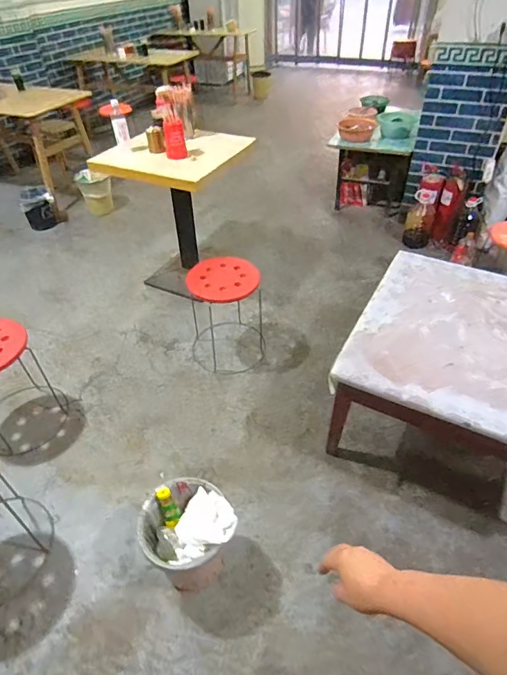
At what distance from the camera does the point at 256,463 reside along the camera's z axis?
1547 mm

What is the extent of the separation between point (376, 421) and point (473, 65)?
6.507 ft

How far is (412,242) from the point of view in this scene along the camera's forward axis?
2.69 metres

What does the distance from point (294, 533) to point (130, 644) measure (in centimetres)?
56.8

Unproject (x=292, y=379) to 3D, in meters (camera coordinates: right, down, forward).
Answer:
(0.175, 0.185, 1.903)

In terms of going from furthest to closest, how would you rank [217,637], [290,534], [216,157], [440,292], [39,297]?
[39,297]
[216,157]
[440,292]
[290,534]
[217,637]

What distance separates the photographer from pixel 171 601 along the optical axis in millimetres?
1274

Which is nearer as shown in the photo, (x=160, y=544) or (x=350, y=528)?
(x=160, y=544)

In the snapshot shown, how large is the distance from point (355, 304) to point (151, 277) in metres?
1.18

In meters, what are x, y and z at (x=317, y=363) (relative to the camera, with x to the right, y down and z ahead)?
(0.297, 0.118, 1.971)

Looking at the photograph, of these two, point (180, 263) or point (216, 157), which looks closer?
point (216, 157)

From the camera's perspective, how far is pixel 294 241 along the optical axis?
2703 millimetres

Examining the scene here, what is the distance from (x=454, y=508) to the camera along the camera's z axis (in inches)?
57.22

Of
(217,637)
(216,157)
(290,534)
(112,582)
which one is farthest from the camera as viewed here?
(216,157)

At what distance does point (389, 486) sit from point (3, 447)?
144.4cm

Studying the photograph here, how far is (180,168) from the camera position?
75.74 inches

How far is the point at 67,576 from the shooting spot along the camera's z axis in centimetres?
131.5

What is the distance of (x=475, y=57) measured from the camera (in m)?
2.24

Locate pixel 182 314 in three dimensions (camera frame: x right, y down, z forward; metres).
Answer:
(-0.391, -0.127, 2.339)

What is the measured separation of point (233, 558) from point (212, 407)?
63.7 centimetres

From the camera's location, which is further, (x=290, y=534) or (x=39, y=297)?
(x=39, y=297)

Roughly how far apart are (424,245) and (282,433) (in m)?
1.65

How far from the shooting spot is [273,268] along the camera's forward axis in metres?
2.54
